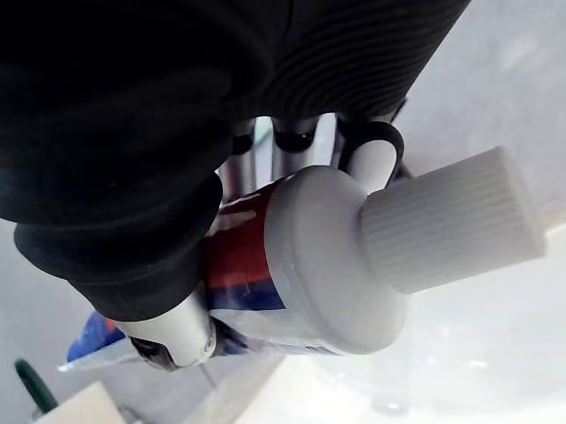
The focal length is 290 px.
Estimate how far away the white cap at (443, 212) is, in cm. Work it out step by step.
Physical size ≈ 2.3 cm
Opposite edges: (429, 172), (467, 276)
Apparent size = √((467 - 429)² + (276 - 172)²) = 111 px
Depth = focal length · physical size / apparent size = 290 · 2.3 / 111 = 6.0 cm
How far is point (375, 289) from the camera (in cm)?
7.0
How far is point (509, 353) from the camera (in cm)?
27.9
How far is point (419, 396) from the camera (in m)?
0.33
